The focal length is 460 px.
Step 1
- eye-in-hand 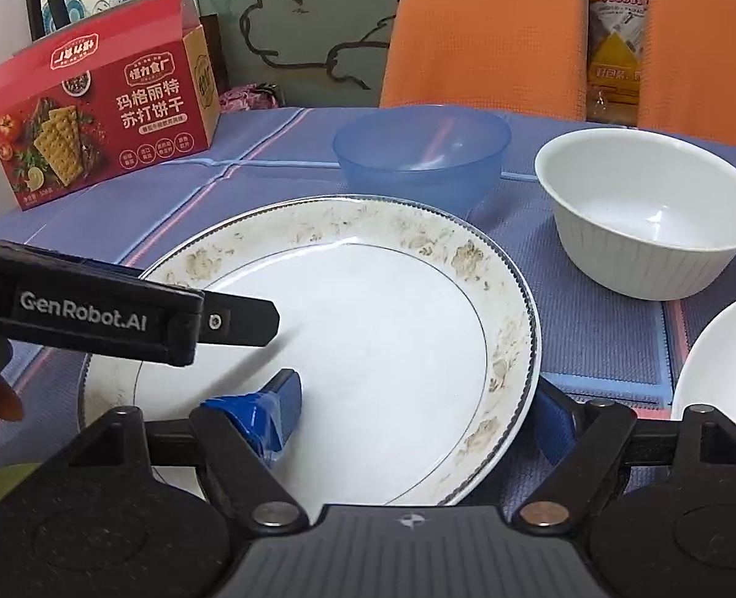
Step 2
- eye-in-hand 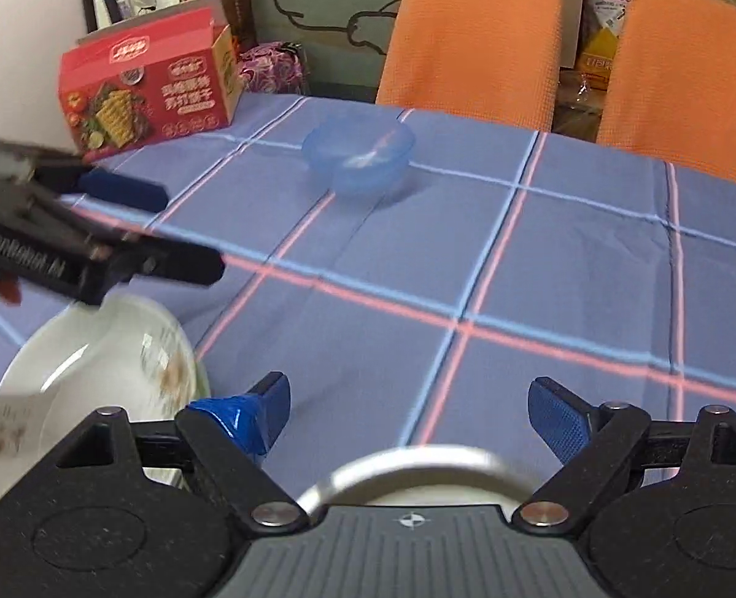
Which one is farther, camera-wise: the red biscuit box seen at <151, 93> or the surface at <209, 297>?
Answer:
The red biscuit box seen at <151, 93>.
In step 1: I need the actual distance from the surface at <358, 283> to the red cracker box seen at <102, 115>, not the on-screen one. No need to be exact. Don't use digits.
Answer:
Thirteen inches.
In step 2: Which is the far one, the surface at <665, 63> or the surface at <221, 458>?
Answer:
The surface at <665, 63>.
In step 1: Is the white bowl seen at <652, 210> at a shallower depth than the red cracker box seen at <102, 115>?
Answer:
Yes.
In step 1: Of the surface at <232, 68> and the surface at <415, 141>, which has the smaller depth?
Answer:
The surface at <415, 141>.
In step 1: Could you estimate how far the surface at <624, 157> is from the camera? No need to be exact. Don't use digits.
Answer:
Eight inches.
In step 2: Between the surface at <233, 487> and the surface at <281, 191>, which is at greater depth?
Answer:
The surface at <281, 191>.
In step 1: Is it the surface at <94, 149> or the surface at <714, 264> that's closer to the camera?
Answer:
The surface at <714, 264>.
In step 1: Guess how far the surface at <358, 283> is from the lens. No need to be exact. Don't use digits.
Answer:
Seven inches.
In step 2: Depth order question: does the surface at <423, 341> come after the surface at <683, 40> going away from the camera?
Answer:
No.
